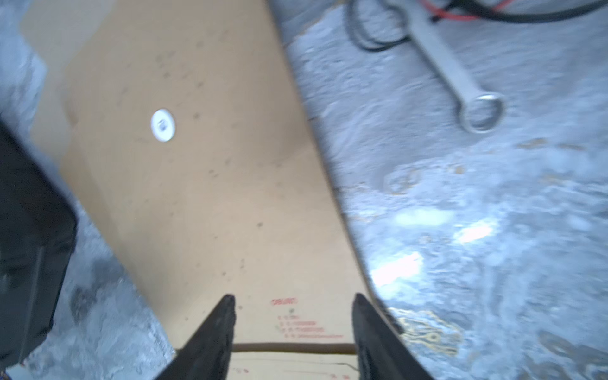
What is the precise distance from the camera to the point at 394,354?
62mm

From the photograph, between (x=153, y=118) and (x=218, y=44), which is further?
(x=153, y=118)

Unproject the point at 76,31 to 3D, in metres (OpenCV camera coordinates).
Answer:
(-0.217, -0.143, 0.210)

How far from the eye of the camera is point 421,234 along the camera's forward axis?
14.0cm

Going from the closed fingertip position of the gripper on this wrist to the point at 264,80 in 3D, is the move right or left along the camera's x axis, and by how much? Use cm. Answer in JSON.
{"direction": "left", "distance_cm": 2.2}

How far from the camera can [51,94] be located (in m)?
0.25

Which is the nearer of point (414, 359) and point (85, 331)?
point (414, 359)

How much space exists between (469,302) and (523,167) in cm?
8.4

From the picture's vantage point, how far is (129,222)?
0.24 metres

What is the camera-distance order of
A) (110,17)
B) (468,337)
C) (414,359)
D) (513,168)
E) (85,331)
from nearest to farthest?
(414,359), (513,168), (468,337), (110,17), (85,331)

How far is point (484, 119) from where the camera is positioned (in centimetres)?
11.7

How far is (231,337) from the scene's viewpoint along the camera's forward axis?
0.297 ft

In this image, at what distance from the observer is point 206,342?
6.8 cm

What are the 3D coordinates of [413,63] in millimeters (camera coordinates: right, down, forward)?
(69, -66, 123)

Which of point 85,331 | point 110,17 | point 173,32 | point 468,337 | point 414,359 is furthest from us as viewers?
point 85,331

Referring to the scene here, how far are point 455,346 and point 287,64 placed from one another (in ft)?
0.71

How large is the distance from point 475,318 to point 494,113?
120 mm

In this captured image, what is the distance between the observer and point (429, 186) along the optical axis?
0.13 metres

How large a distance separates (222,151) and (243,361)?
0.21 m

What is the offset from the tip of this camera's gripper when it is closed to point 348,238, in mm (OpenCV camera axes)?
(39, -14, 62)

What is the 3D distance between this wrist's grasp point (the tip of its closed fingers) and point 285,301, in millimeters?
103

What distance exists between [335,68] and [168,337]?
0.33 m

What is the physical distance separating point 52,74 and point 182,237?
0.23m

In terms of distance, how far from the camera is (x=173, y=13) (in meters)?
0.17

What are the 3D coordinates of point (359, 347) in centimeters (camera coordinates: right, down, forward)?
(2.6, 6.1, 8.6)

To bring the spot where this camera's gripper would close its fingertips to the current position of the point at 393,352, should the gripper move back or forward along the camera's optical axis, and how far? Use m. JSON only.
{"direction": "back", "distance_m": 0.033}

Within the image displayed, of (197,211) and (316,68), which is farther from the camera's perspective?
(197,211)
